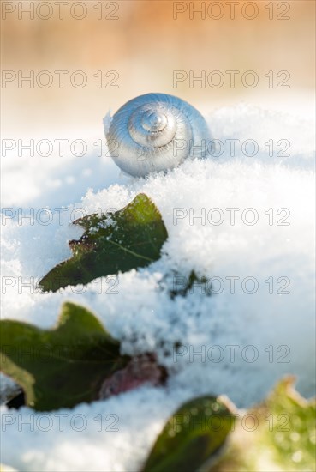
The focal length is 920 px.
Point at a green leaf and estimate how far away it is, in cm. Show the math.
Pixel: (111, 245)
Opposite edges: (39, 286), (159, 215)
Span in the image = √((159 - 39)² + (286 - 215)²) = 139 px
Physical span ≈ 3.7 cm
Distance = focal length × physical span / span in the image = 920 × 3.7 / 139 = 24.5 cm
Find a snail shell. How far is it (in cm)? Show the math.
Pixel: (155, 134)
Opposite edges: (107, 141), (207, 127)
Span in the image = √((207 - 107)² + (141 - 127)²) = 101 px
Physical span ≈ 3.5 cm
Distance = focal length × physical span / span in the image = 920 × 3.5 / 101 = 31.9 cm
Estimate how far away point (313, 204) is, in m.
0.24
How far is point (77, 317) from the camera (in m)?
0.21
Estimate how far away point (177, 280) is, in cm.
22.8
